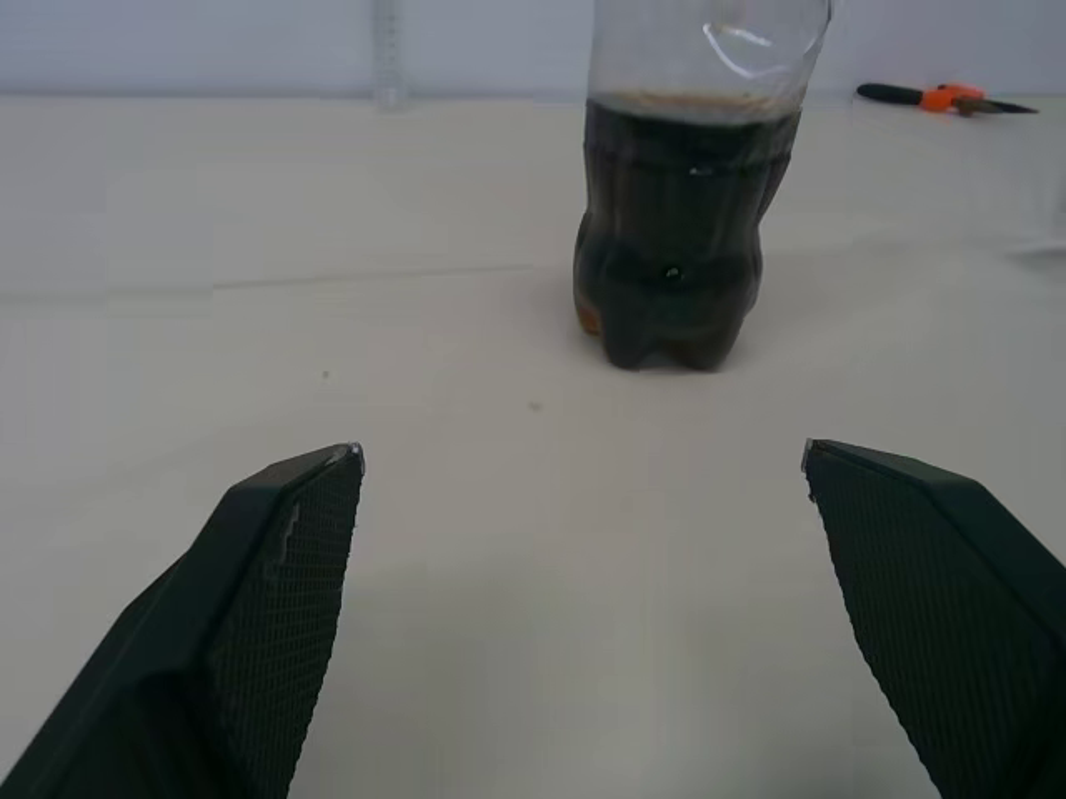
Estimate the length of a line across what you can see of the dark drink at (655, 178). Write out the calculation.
Real size ≈ 5.8 cm
Opposite edges: (587, 173), (776, 188)
Size in pixels = √((776 − 587)² + (188 − 173)²) = 190 px
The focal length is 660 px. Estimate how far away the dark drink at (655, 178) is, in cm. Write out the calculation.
Depth = focal length × real size ÷ size in pixels = 660 × 5.8 ÷ 190 = 20.1 cm
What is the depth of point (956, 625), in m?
0.068
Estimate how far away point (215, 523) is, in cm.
6.9
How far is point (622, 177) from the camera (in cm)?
19.4
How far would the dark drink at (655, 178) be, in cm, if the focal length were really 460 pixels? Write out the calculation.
Depth = focal length × real size ÷ size in pixels = 460 × 5.8 ÷ 190 = 14.0 cm
